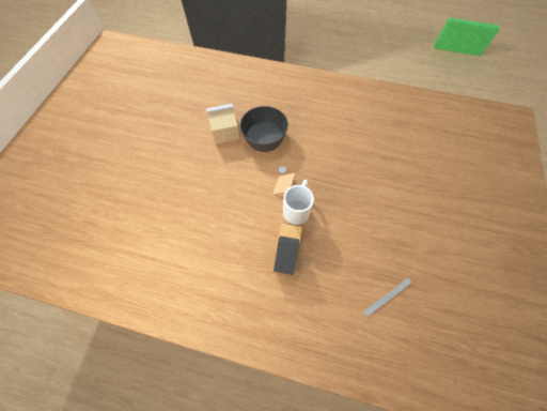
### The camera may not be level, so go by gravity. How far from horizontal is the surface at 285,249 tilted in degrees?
31

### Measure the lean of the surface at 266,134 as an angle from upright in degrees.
90

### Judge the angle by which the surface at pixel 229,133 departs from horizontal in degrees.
89

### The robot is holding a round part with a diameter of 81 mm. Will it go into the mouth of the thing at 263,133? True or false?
true

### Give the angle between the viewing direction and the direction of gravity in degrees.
25

